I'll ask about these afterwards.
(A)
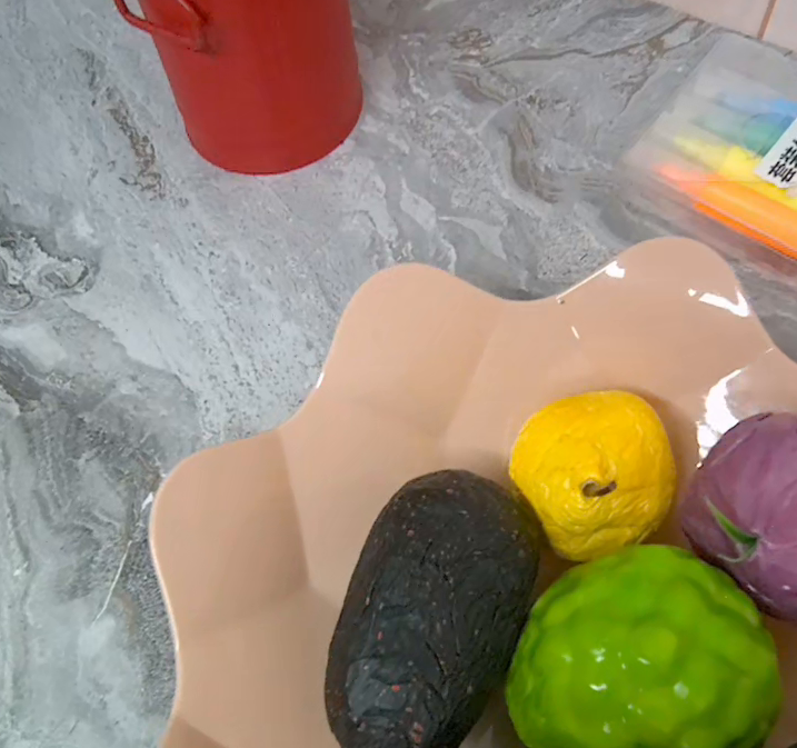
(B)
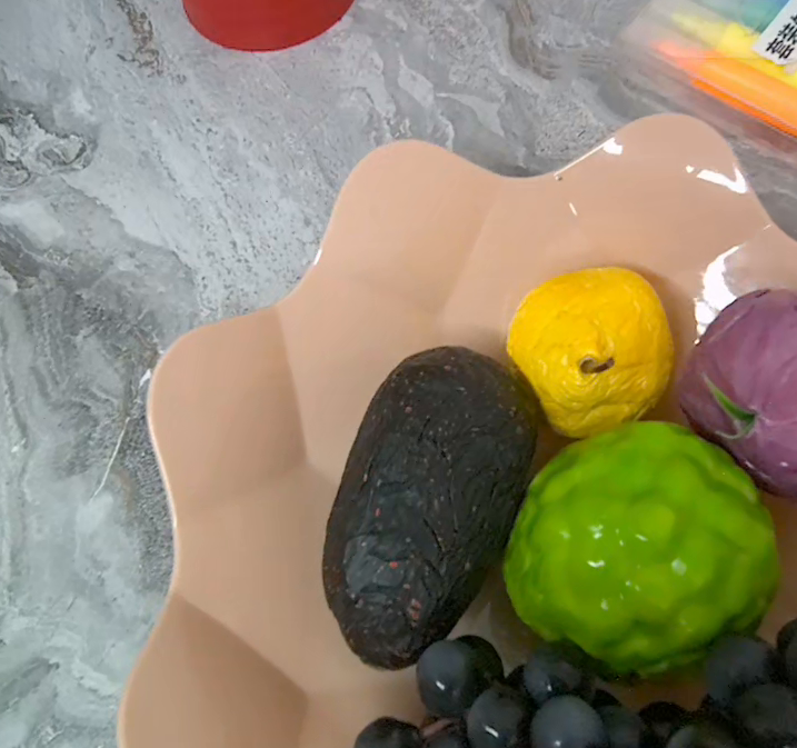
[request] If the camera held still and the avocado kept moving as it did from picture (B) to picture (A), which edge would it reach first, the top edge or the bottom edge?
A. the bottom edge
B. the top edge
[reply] A
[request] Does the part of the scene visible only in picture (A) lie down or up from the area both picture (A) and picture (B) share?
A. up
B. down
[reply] A
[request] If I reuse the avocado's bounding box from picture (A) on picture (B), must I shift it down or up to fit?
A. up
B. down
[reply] A
